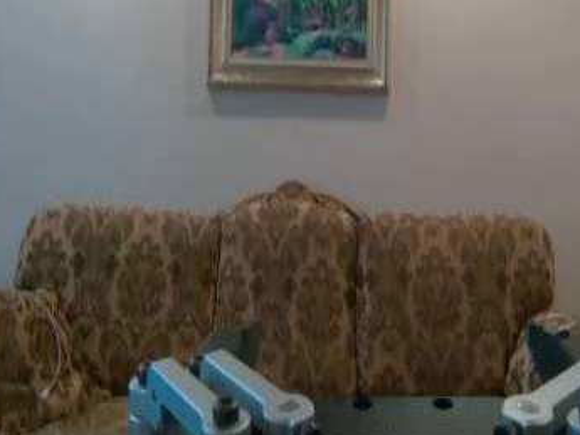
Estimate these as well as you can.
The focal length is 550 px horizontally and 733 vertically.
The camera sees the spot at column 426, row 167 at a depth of 227 cm.
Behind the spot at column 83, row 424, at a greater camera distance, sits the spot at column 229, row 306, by 33 cm.
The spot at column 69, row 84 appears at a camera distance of 242 cm.
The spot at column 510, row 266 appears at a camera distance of 193 cm.
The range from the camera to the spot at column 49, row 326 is 187 cm.
